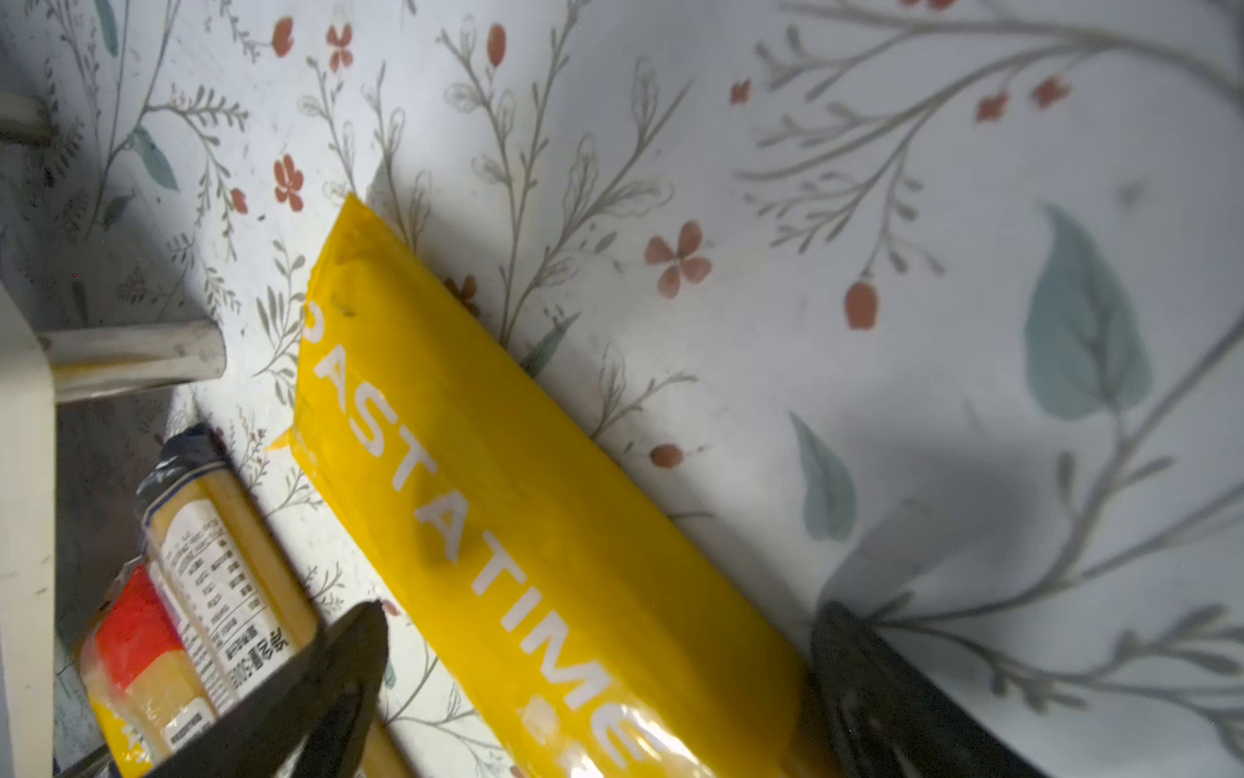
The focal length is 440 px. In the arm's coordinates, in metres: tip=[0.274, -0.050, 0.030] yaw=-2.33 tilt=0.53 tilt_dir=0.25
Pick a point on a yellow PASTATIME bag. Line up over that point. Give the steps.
Yellow PASTATIME bag: pixel (539, 539)
Going straight down, the gripper lands at: (594, 627)
Offset right in the image: about -0.012 m
Offset up in the image: about 0.018 m
Image right, in the arm's axes = (cos(yaw), sin(yaw)) = (cos(-2.33), sin(-2.33)) = (-0.688, -0.725)
Image up, in the arm's axes = (-sin(yaw), cos(yaw)) = (0.725, -0.688)
Move = offset right * image right + offset up * image up = -0.012 * (-0.688, -0.725) + 0.018 * (0.725, -0.688) = (0.021, -0.004) m
Target = tip + move = (0.274, -0.050) + (0.021, -0.004) = (0.295, -0.054) m
Distance to move = sqrt(0.021^2 + (-0.004)^2) = 0.021 m
Lined up before the move (within 0.02 m)? 0.021 >= 0.02, so no
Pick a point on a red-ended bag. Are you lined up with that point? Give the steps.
Red-ended bag: pixel (127, 640)
Going straight down, the gripper lands at: (594, 627)
Offset right in the image: about -0.277 m
Offset up in the image: about -0.104 m
Image right, in the arm's axes = (cos(yaw), sin(yaw)) = (cos(-2.33), sin(-2.33)) = (-0.688, -0.725)
Image up, in the arm's axes = (-sin(yaw), cos(yaw)) = (0.725, -0.688)
Move = offset right * image right + offset up * image up = -0.277 * (-0.688, -0.725) + (-0.104) * (0.725, -0.688) = (0.115, 0.272) m
Target = tip + move = (0.274, -0.050) + (0.115, 0.272) = (0.389, 0.222) m
Distance to move = sqrt(0.115^2 + 0.272^2) = 0.295 m
Lined up (within 0.02 m)? 0.295 >= 0.02, so no
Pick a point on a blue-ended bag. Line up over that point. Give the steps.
Blue-ended bag: pixel (202, 539)
Going straight down, the gripper lands at: (594, 627)
Offset right in the image: about -0.186 m
Offset up in the image: about -0.029 m (measured in the arm's xy plane; from this camera angle, the point appears above the landing spot)
Image right, in the arm's axes = (cos(yaw), sin(yaw)) = (cos(-2.33), sin(-2.33)) = (-0.688, -0.725)
Image up, in the arm's axes = (-sin(yaw), cos(yaw)) = (0.725, -0.688)
Move = offset right * image right + offset up * image up = -0.186 * (-0.688, -0.725) + (-0.029) * (0.725, -0.688) = (0.107, 0.155) m
Target = tip + move = (0.274, -0.050) + (0.107, 0.155) = (0.381, 0.105) m
Distance to move = sqrt(0.107^2 + 0.155^2) = 0.188 m
Lined up before the move (within 0.02 m)? 0.188 >= 0.02, so no
